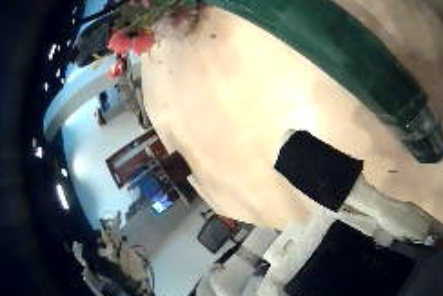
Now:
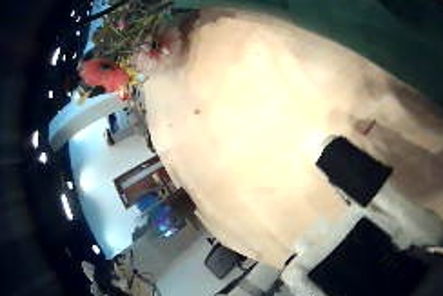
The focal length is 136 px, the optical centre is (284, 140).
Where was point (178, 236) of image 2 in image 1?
[172, 211]
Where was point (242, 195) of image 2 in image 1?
[252, 125]
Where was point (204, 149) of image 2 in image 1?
[212, 80]
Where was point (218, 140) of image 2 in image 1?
[235, 60]
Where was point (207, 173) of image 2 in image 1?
[211, 112]
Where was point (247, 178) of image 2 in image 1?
[263, 98]
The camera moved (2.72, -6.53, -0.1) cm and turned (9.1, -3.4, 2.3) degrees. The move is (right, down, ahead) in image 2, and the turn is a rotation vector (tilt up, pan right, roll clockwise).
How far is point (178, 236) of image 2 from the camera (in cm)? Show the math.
Match in image 1: (172, 211)
Lens distortion: too large to triangulate
Depth by eye ≈ 173.1 cm
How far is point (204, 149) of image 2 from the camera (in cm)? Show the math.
Match in image 1: (212, 80)
Lens distortion: too large to triangulate
Depth by eye ≈ 18.6 cm
